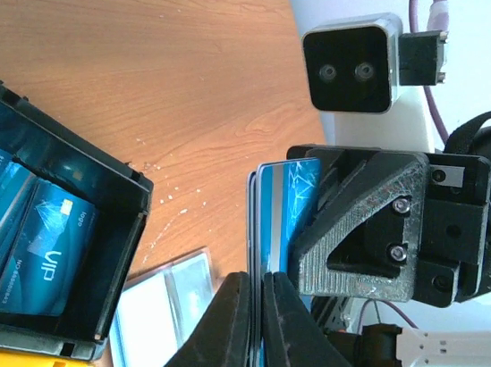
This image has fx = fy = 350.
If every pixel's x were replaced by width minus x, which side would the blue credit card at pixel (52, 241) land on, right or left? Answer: right
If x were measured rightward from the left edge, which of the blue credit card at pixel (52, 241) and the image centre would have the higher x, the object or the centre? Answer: the centre
